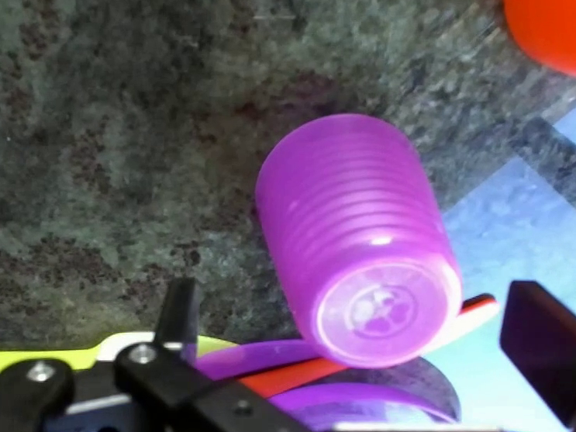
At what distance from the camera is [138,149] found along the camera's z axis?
0.790ft

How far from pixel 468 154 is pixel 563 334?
137 millimetres

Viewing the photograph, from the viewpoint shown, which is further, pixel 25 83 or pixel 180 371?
pixel 25 83

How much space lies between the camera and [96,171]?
0.244 metres

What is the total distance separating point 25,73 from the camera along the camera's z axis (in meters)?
0.220

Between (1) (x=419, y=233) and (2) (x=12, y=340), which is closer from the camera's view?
(1) (x=419, y=233)

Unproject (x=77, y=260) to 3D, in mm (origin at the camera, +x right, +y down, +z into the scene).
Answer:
(-101, 21, 266)

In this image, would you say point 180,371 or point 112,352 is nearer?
point 180,371

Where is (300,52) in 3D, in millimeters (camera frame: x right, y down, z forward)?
(4, -64, 228)

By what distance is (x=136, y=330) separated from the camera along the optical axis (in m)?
0.291

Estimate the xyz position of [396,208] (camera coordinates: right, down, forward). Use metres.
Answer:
(0.036, -0.002, 0.192)

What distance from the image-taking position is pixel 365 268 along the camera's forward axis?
17.9cm

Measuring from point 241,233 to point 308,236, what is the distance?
7.9cm

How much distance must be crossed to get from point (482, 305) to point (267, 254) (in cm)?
11.7

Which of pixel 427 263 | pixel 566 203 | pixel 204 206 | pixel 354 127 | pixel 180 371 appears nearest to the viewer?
pixel 180 371

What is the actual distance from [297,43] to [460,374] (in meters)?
0.216

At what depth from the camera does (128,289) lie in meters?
0.278

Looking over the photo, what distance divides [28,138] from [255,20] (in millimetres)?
106

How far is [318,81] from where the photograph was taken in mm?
235

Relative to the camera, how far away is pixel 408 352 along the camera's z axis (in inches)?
7.88

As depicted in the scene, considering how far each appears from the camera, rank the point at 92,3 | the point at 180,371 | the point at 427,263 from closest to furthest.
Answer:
the point at 180,371
the point at 427,263
the point at 92,3

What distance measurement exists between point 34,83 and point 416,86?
0.154 m

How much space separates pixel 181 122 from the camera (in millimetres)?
237
